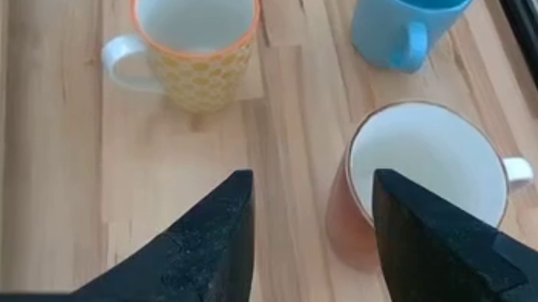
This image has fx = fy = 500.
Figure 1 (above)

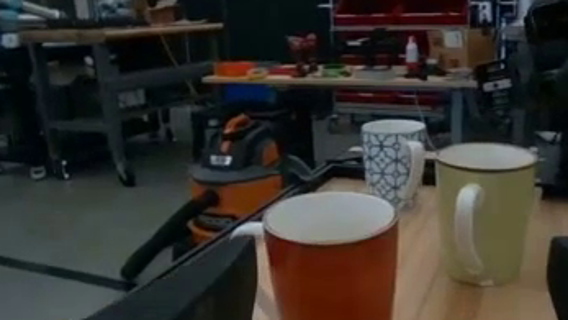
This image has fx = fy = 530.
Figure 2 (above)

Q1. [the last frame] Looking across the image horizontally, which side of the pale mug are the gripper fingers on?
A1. left

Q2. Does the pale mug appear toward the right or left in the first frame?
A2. right

